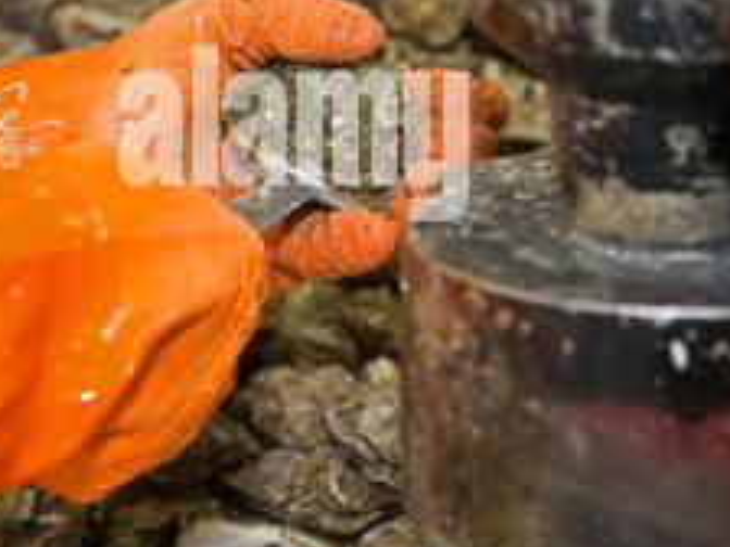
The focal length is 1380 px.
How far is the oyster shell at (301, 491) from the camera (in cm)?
160.9
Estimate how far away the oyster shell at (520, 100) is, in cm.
222.1
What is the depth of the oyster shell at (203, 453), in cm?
166.5
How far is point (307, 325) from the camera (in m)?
1.802
